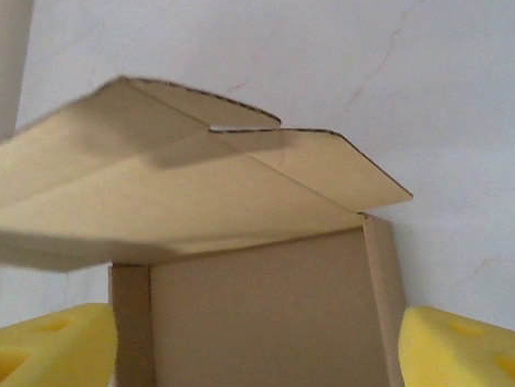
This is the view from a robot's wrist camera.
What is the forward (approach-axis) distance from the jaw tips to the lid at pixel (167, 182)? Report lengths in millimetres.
The lid at pixel (167, 182) is 138 mm ahead.
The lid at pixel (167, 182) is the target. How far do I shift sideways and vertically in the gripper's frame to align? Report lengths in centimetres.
It's 4.8 cm to the left and 3.9 cm down in the gripper's frame.
